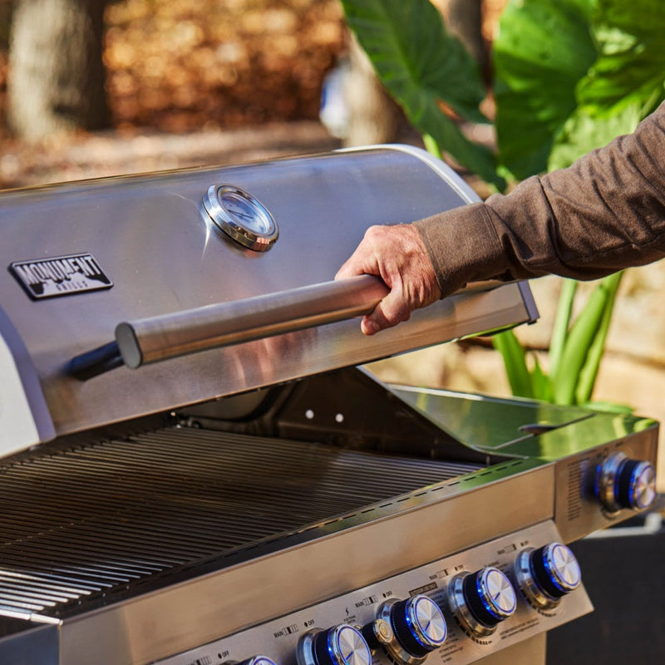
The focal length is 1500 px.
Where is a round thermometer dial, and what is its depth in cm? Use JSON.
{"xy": [241, 217], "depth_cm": 169.0}
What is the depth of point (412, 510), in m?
1.672
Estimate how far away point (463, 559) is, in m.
1.730
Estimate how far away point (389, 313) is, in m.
1.666
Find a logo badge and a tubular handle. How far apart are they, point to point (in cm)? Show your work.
Logo badge: pixel (60, 276), depth ≈ 153.6 cm
Tubular handle: pixel (236, 322), depth ≈ 149.9 cm
Offset across the image ≈ 18.8 cm
Depth offset = 153.6 − 149.9 = 3.7 cm
Distance = √(offset across the image² + depth offset²) = √(18.8² + 3.7²) = 19.2 cm
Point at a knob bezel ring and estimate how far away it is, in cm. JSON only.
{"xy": [465, 610], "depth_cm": 167.4}
